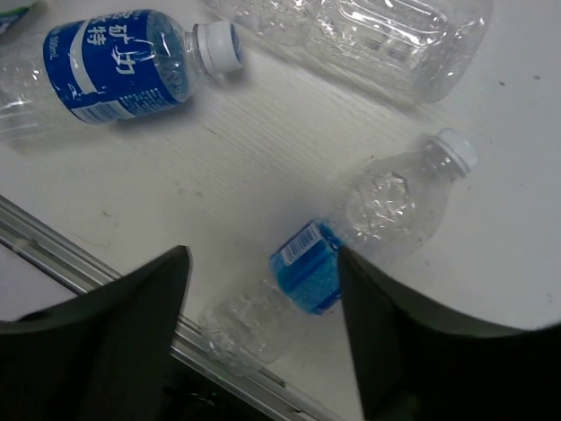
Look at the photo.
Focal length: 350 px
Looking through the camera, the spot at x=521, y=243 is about 27 cm away.
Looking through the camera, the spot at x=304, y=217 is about 28 cm away.
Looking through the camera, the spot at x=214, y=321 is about 31 cm away.
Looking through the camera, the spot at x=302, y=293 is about 23 cm away.
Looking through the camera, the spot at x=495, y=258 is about 27 cm away.
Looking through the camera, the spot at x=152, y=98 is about 22 cm away.
